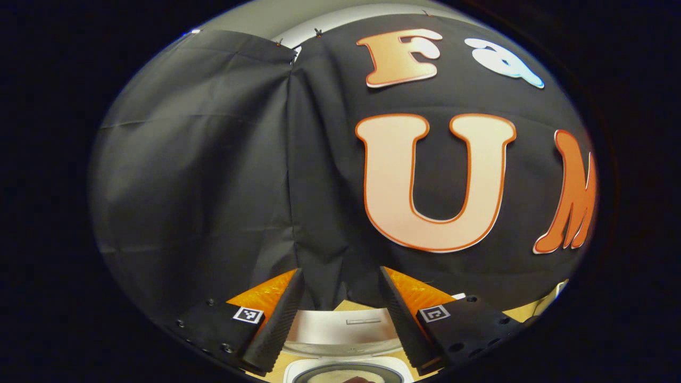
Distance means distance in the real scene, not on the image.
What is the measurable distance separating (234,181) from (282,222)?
220mm

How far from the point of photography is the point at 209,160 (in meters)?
0.371

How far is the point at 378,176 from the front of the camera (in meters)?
0.377

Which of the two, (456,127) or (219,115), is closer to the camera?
(456,127)

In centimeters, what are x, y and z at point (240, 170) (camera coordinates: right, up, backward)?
(-30.4, 8.0, -45.4)

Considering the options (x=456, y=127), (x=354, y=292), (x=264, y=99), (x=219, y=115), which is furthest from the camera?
(x=354, y=292)

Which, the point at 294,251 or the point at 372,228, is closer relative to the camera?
the point at 372,228

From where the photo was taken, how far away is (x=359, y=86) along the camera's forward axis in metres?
0.385

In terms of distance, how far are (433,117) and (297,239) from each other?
561 millimetres

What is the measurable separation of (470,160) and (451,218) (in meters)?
0.132

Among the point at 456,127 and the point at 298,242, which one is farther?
the point at 298,242

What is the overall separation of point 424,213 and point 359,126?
274 mm

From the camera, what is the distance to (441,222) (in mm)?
291

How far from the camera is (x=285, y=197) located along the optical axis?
0.553 meters

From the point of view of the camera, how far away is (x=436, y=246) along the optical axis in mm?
300

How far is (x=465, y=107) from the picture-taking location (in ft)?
0.736

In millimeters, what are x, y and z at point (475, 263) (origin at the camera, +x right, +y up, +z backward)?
(294, -171, -251)

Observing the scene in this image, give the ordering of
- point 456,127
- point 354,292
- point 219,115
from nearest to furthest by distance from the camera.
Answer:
point 456,127
point 219,115
point 354,292

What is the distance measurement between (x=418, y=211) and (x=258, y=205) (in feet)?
1.493

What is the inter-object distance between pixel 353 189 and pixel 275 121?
40.5cm

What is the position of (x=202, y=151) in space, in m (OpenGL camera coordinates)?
(-0.383, 0.134, -0.350)

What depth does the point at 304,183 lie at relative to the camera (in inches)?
21.70

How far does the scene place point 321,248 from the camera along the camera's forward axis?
1.801 feet
